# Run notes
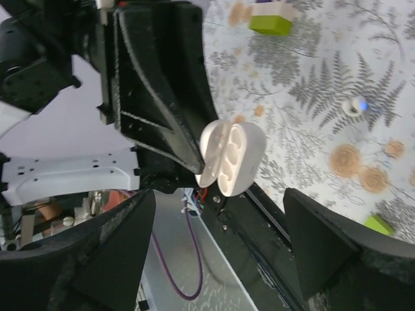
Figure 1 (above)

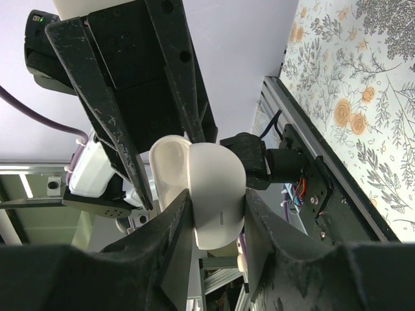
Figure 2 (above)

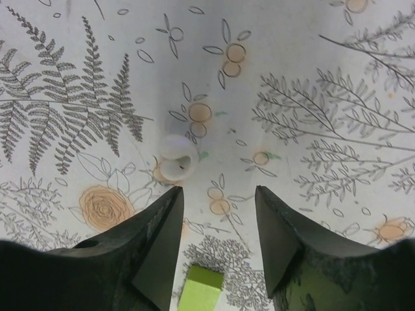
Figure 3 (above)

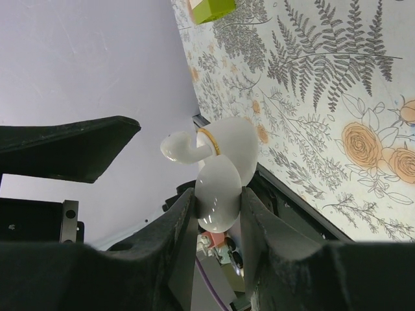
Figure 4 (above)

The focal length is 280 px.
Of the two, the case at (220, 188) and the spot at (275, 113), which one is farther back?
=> The spot at (275, 113)
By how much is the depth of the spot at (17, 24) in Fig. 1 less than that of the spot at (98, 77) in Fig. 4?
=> 40.8 cm
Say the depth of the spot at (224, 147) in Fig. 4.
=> 13.5 cm
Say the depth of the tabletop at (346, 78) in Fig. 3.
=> 13.5 cm
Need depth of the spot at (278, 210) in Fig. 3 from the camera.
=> 10.5 cm
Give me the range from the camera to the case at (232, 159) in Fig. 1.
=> 20.8 cm
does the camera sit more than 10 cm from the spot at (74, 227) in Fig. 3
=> Yes
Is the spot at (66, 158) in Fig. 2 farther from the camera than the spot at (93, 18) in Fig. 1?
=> Yes
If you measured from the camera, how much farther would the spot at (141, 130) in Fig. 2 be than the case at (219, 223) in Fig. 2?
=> 8.0 cm
